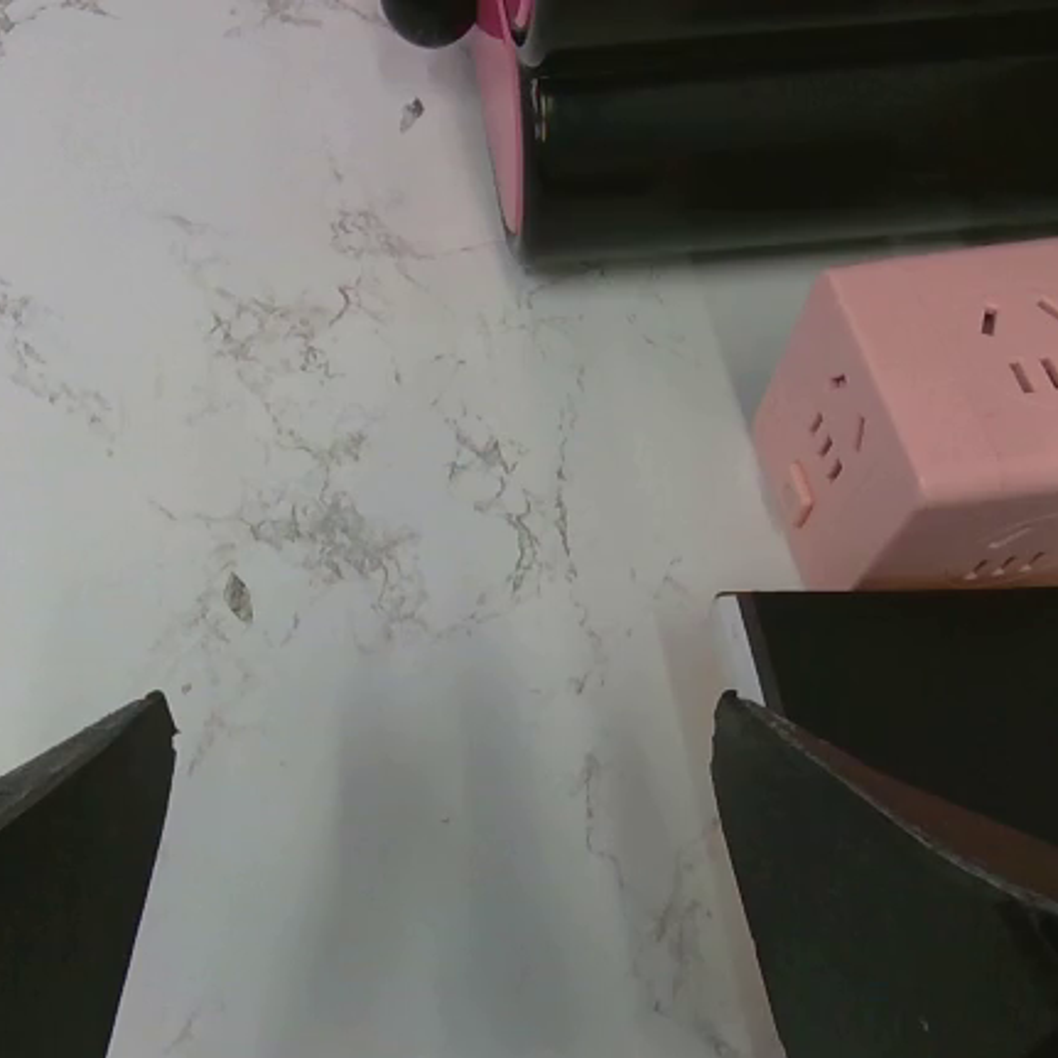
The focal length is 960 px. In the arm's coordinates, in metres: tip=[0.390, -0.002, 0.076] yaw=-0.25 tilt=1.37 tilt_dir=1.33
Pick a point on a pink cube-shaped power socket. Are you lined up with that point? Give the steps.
Pink cube-shaped power socket: pixel (985, 418)
Where the gripper would land if it went straight down: (447, 832)
Gap right in the image ~ 0.102 m
Gap up in the image ~ 0.061 m
Image right, in the arm's axes = (cos(yaw), sin(yaw)) = (cos(-0.25), sin(-0.25)) = (0.969, -0.247)
Image up, in the arm's axes = (-sin(yaw), cos(yaw)) = (0.247, 0.969)
Move = gap right * image right + gap up * image up = 0.102 * (0.969, -0.247) + 0.061 * (0.247, 0.969) = (0.114, 0.034) m
New position = tip + move = (0.390, -0.002) + (0.114, 0.034) = (0.504, 0.032) m
Distance to move = sqrt(0.114**2 + 0.034**2) = 0.119 m
Lined up (within 0.02 m)? 0.119 >= 0.02, so no
